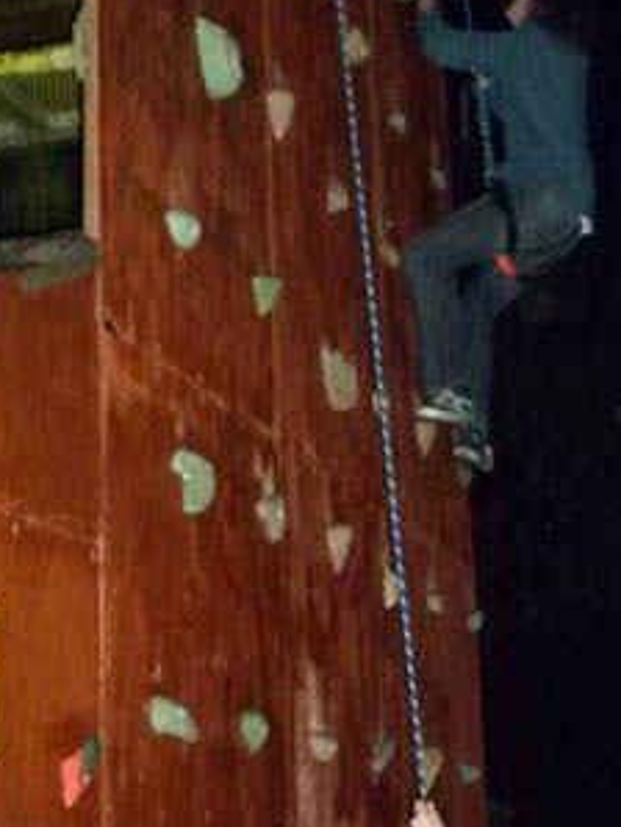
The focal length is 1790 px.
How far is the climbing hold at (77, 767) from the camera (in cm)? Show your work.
Endpoints: (98, 737), (62, 804)
Actual span ≈ 14.3 cm
Span in pixels = sqrt((98 - 62)^2 + (804 - 737)^2) = 76 px
Depth = focal length * actual span / span in pixels = 1790 * 14.3 / 76 = 336.8 cm
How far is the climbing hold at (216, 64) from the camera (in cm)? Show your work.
Endpoints: (203, 16), (217, 102)
Actual span ≈ 18.1 cm
Span in pixels = sqrt((217 - 203)^2 + (102 - 16)^2) = 87 px
Depth = focal length * actual span / span in pixels = 1790 * 18.1 / 87 = 372.4 cm
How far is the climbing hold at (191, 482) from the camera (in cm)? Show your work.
Endpoints: (183, 447), (202, 514)
Actual span ≈ 15.8 cm
Span in pixels = sqrt((202 - 183)^2 + (514 - 447)^2) = 70 px
Depth = focal length * actual span / span in pixels = 1790 * 15.8 / 70 = 404.0 cm
